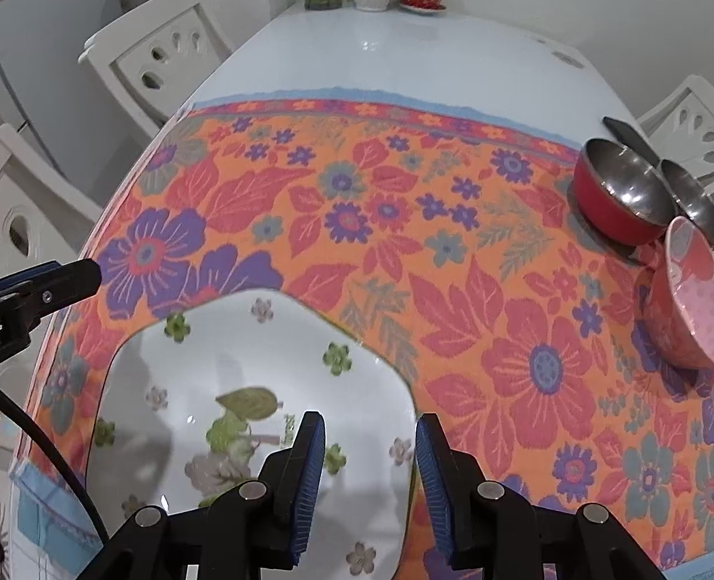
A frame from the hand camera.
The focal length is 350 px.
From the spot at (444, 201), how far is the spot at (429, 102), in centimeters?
19.0
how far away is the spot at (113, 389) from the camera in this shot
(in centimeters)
17.0
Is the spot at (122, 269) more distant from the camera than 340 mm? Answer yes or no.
no
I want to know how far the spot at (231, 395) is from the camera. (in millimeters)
195
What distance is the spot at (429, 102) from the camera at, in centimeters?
40.2
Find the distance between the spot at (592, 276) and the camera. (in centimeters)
27.0
